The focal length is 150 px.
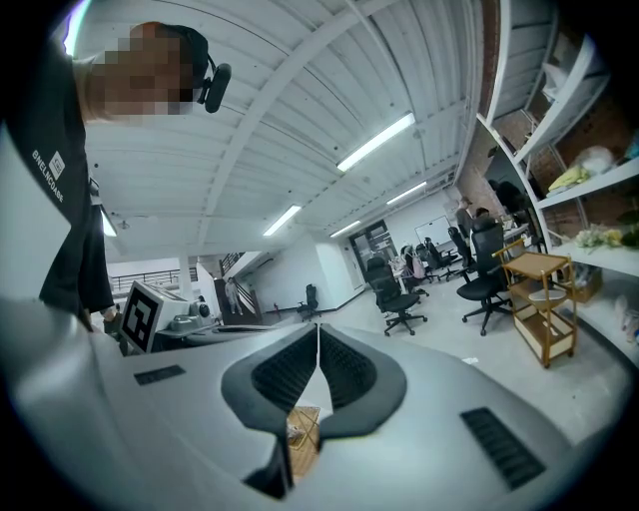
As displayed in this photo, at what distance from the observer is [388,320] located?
7.382 feet

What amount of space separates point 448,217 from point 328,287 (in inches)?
176.63

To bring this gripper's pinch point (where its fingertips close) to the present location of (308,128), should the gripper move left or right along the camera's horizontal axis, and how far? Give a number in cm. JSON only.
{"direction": "left", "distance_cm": 15.3}

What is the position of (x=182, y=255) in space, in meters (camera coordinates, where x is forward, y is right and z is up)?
(2.787, -3.218, -0.055)

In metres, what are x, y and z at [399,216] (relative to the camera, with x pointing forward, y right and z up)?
(4.720, 2.687, 1.245)

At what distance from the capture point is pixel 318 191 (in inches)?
119.67

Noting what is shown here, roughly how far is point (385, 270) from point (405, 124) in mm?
2126

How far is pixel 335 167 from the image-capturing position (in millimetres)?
2481

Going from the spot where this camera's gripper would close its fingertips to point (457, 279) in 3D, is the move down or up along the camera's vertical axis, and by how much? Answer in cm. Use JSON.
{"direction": "down", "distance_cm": 58.4}

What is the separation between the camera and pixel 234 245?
383.9 centimetres

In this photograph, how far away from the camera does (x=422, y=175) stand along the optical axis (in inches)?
131.72

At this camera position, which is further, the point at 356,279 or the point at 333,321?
the point at 356,279

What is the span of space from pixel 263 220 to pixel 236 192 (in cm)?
112.8

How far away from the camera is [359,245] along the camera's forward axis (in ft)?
16.866

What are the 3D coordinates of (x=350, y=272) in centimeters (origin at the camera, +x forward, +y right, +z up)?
(518.5, 105.4, -71.1)

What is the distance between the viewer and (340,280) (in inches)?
196.56

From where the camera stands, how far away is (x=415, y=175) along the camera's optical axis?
344.6 centimetres

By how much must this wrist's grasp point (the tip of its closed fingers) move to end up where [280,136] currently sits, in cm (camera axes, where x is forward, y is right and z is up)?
(147.1, -50.0, 150.6)

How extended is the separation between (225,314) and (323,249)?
4.094 meters

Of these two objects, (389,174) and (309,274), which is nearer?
(389,174)

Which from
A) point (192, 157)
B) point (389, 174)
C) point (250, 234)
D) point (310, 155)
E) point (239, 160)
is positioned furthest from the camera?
point (250, 234)

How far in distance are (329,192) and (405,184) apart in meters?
2.276

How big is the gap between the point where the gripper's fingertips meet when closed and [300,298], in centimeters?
514.9

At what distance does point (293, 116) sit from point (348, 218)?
148.10 inches

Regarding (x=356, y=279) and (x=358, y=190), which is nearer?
(x=358, y=190)

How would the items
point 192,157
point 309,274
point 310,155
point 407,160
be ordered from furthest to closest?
1. point 309,274
2. point 407,160
3. point 310,155
4. point 192,157

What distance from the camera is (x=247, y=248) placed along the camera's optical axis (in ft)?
13.418
